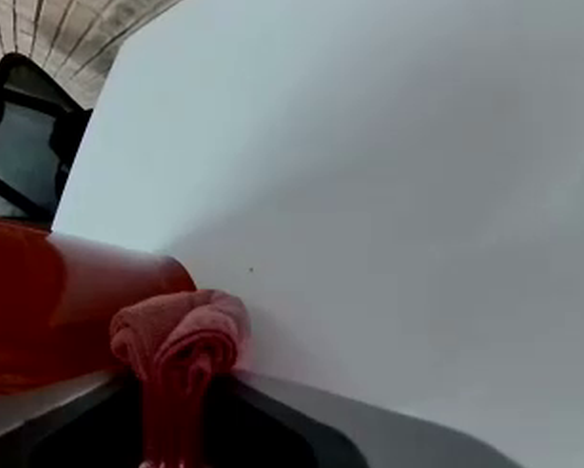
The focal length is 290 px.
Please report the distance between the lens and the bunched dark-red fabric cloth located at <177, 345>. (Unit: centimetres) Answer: around 9.1 cm
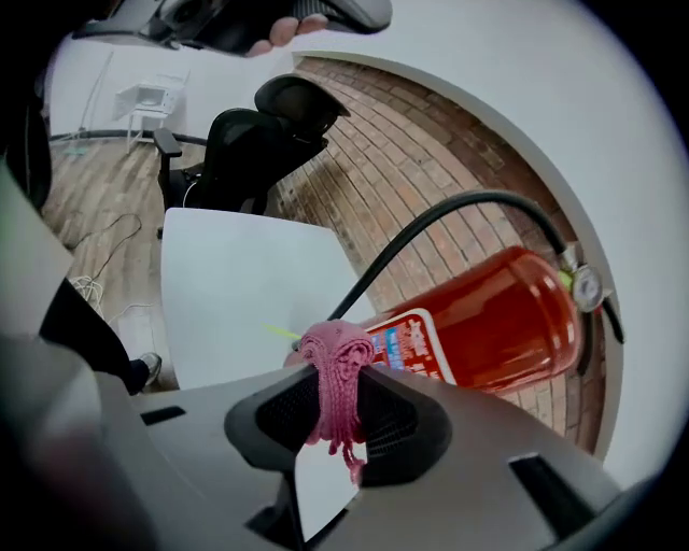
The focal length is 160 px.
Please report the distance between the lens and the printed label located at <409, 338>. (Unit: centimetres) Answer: around 13.1 cm
